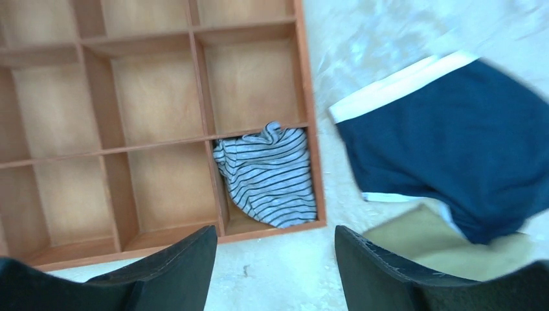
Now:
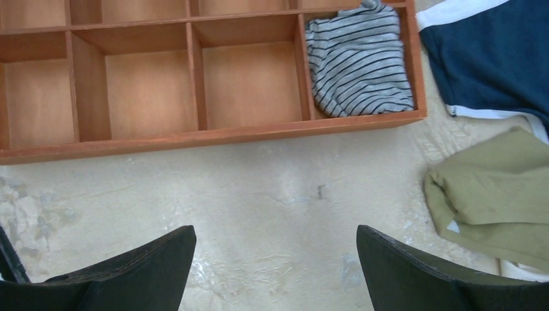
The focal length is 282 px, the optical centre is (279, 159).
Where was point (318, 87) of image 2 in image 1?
[233, 195]
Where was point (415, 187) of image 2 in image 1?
[331, 261]
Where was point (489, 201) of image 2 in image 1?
hidden
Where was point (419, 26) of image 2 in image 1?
[335, 120]
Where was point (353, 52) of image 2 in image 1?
[259, 172]
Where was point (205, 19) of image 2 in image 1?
[116, 152]
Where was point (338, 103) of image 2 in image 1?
[251, 208]
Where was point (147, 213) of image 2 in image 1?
hidden
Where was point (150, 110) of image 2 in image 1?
[84, 210]
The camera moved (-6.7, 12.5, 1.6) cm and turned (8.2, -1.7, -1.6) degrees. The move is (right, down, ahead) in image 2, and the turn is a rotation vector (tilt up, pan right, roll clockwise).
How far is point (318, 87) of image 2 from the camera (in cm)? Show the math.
Same point in image 1: (233, 195)
Lens distortion: small
Without the rotation = (233, 195) rotated by (-8.2, 1.7, 1.6) degrees = (239, 236)
Disparity in y = 236 - 87 = 149 px
Pixels from centre = 236 - 159 = 77 px
Depth = (focal length × move down - pixels from centre × move ahead) / disparity = (282 × 12.5 - 77 × 1.6) / 149 = (3525 - 123.2) / 149 = 3401.8 / 149 = 22.8 cm
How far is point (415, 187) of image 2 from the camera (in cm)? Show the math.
Same point in image 1: (331, 261)
Lens distortion: small
Without the rotation = (331, 261) rotated by (-8.2, 1.7, 1.6) degrees = (340, 312)
Disparity in y = 312 - 187 = 125 px
Pixels from centre = 312 - 159 = 153 px
Depth = (focal length × move down - pixels from centre × move ahead) / disparity = (282 × 12.5 - 153 × 1.6) / 125 = (3525 - 244.8) / 125 = 3280.2 / 125 = 26.2 cm
